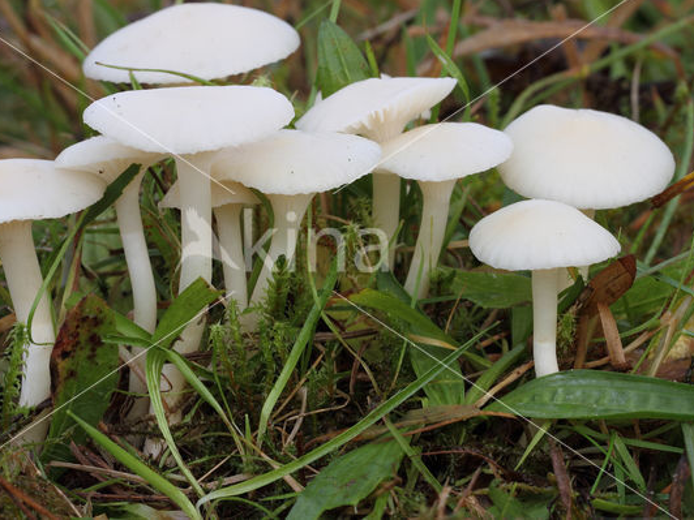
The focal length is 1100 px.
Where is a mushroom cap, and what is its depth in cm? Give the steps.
Position in the image: (193, 44)
Edge pixels: (86, 57), (295, 31)
Size in the image = √((295 - 86)² + (57 - 31)²) = 211 px
True size ≈ 4.1 cm
Distance from the camera = focal length × true size / size in the image = 1100 × 4.1 / 211 = 21.4 cm
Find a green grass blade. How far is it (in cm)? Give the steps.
Position in the image: (338, 438)
Edge pixels: (197, 503), (479, 336)
Size in the image = √((479 - 197)² + (503 - 336)²) = 328 px
True size ≈ 5.4 cm
Distance from the camera = focal length × true size / size in the image = 1100 × 5.4 / 328 = 18.1 cm
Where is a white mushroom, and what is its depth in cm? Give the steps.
Position in the image: (128, 230)
Edge pixels: (102, 136), (146, 412)
Size in the image = √((146 - 102)² + (412 - 136)²) = 279 px
True size ≈ 5.1 cm
Distance from the camera = focal length × true size / size in the image = 1100 × 5.1 / 279 = 20.1 cm
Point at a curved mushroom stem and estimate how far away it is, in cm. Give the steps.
Position in the image: (188, 267)
Edge pixels: (159, 447), (201, 153)
Size in the image = √((201 - 159)² + (447 - 153)²) = 297 px
True size ≈ 5.3 cm
Distance from the camera = focal length × true size / size in the image = 1100 × 5.3 / 297 = 19.6 cm
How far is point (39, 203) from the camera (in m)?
0.181
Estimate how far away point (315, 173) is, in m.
0.182
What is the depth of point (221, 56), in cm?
21.1
